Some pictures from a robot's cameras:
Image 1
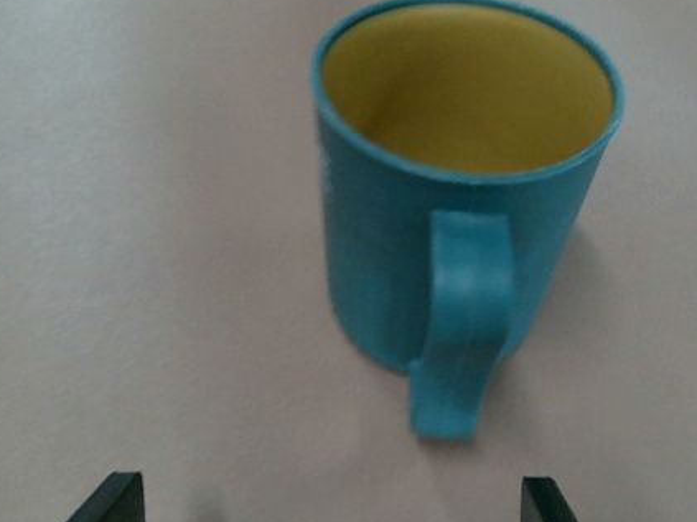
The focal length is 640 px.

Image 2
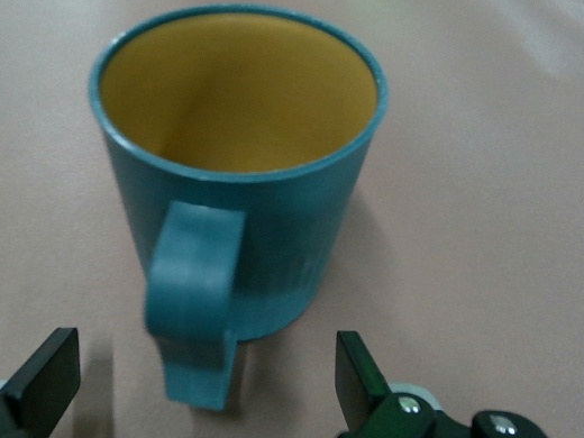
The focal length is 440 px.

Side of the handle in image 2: left.
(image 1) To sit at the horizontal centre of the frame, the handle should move left.
